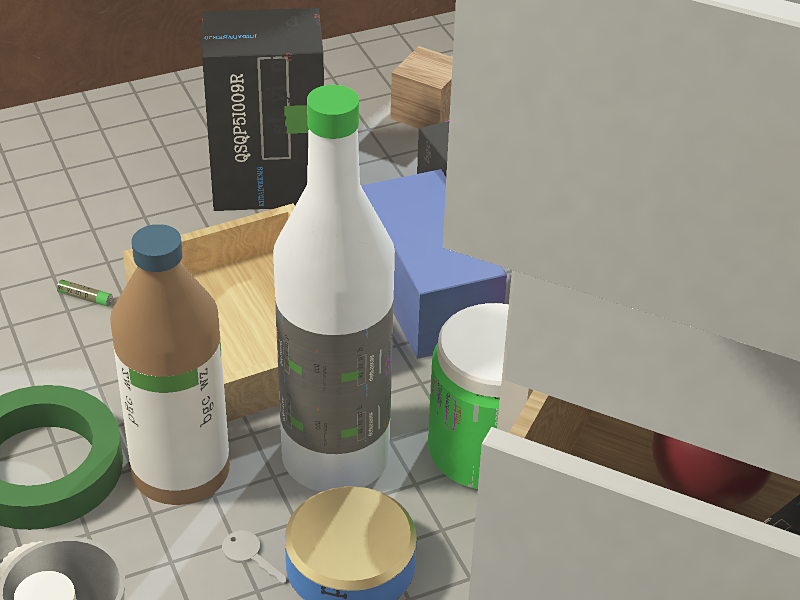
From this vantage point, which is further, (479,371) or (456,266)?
(456,266)

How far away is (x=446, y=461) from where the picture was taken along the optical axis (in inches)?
42.00

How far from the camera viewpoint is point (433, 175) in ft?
4.031

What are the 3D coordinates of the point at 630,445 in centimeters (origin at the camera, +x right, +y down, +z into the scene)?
(13.2, 8.3, 88.8)

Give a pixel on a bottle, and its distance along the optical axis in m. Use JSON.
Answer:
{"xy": [334, 311], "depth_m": 0.955}

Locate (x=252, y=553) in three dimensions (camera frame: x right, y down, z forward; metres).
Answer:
(-0.097, 0.167, 1.026)

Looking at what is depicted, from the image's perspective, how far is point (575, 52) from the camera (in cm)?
49.0

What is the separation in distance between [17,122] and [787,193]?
1.013 metres

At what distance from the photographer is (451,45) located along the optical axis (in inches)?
58.62

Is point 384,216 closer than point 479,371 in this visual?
No

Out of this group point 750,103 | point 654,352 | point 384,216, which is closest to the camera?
point 750,103

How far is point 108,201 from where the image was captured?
1.301 m

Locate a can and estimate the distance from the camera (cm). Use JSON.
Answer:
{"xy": [350, 546], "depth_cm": 99.1}

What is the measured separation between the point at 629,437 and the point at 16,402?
449 mm

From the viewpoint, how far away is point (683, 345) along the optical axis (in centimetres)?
66.0

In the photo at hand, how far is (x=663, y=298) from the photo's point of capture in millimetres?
536

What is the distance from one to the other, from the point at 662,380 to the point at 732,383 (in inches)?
1.25

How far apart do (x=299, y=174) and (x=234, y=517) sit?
0.337 meters

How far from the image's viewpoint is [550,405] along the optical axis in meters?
0.788
